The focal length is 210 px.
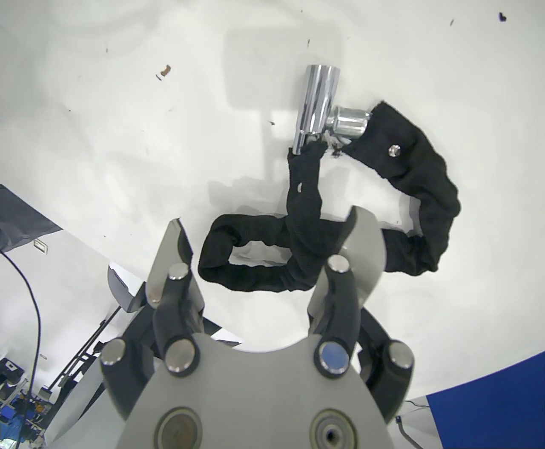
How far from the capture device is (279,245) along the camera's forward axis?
0.553 feet

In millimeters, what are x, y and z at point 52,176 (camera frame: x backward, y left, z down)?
(-183, 207, -39)

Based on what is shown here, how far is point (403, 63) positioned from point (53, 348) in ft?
13.089

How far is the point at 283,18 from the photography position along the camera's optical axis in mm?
107

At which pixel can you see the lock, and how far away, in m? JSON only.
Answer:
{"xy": [316, 102], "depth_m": 0.112}

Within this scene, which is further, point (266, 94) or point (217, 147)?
point (217, 147)

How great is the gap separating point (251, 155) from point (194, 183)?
5.4 centimetres

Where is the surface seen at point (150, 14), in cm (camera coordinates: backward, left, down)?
(-11.3, 7.0, -12.3)

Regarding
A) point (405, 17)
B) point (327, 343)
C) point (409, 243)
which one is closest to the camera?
point (327, 343)

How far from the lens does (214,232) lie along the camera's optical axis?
0.162m

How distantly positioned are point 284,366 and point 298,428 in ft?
0.045

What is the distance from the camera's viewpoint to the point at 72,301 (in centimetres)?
178.0

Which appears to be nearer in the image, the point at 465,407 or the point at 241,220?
the point at 241,220

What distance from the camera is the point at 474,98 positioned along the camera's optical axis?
0.111 metres

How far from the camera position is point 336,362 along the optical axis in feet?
0.179

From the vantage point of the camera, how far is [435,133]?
0.124 meters

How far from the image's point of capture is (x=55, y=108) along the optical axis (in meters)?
0.150

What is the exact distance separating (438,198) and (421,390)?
0.351 meters
